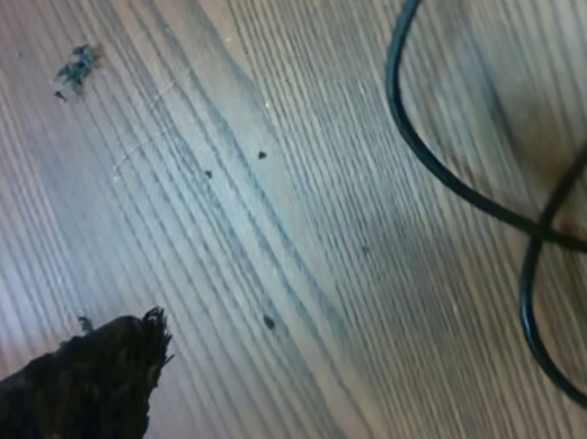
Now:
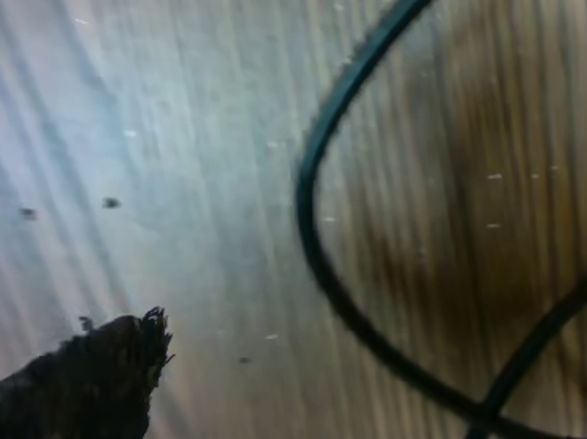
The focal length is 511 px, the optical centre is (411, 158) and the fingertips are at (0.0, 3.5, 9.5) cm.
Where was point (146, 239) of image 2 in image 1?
[287, 174]
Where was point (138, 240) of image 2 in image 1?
[282, 177]
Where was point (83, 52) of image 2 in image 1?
[231, 58]
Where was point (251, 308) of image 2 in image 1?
[366, 209]
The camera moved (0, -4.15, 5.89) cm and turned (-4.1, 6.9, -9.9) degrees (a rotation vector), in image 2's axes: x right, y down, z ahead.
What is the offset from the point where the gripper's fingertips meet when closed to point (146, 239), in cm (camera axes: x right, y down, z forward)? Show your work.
Match in image 1: (287, 174)
Lens distortion: small
With the camera's turn undone = (287, 174) rotated by (4.1, -6.9, 9.9) degrees = (222, 110)
Parallax in y = 110 - 239 = -129 px
Pixels from centre = 110 - 158 = -48 px
Depth = (focal length * move down - pixels from centre * move ahead) / parallax = (511 * (-4.15) - (-48) * 5.89) / (-129) = (-2120.65 - (-282.72)) / (-129) = -1837.93 / (-129) = 14.2 cm
Right of the camera = (x - centre x) * depth / focal length = (146 - 411) * 14.2 / 511 = -7.4 cm
Down from the camera = (y - centre y) * depth / focal length = (239 - 158) * 14.2 / 511 = 2.3 cm
Offset = (right, down, depth) - fingertips = (-7.4, 2.3, 14.2) - (0.0, 3.5, 9.5) = (-7.4, -1.2, 4.7) cm
Would closing now pinch that exact spot? no
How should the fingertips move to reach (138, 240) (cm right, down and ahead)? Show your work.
Match in image 1: (282, 177)
Lens distortion: small
With the camera's turn undone = (282, 177) rotated by (4.1, -6.9, 9.9) degrees = (216, 112)
Parallax in y = 112 - 240 = -128 px
Pixels from centre = 112 - 158 = -46 px
Depth = (focal length * move down - pixels from centre * move ahead) / parallax = (511 * (-4.15) - (-46) * 5.89) / (-128) = (-2120.65 - (-270.94)) / (-128) = -1849.71 / (-128) = 14.5 cm
Right of the camera = (x - centre x) * depth / focal length = (138 - 411) * 14.5 / 511 = -7.7 cm
Down from the camera = (y - centre y) * depth / focal length = (240 - 158) * 14.5 / 511 = 2.3 cm
Offset = (right, down, depth) - fingertips = (-7.7, 2.3, 14.5) - (0.0, 3.5, 9.5) = (-7.7, -1.2, 5.0) cm
Would closing now pinch that exact spot? no
